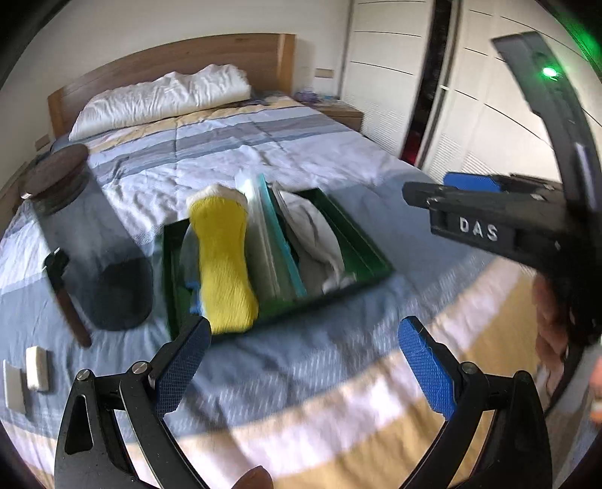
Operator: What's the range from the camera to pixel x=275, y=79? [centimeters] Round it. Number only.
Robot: 131
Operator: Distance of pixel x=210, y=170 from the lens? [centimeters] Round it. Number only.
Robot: 52
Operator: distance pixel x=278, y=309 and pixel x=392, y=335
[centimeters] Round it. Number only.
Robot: 15
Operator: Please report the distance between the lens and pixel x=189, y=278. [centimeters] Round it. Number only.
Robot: 29
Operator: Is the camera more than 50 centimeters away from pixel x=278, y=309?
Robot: no
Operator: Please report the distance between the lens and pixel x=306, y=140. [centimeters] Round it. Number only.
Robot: 69
